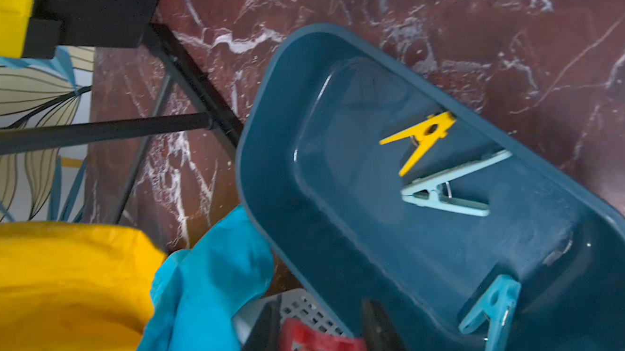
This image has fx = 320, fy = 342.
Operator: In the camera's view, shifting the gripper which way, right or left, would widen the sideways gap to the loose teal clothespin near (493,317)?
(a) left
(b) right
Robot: a
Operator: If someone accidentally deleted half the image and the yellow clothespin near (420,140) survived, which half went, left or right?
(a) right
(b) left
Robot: b
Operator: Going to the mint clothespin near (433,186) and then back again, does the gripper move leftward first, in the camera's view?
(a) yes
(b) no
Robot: b
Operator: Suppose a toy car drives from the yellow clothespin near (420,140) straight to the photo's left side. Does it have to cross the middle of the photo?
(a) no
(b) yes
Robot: b
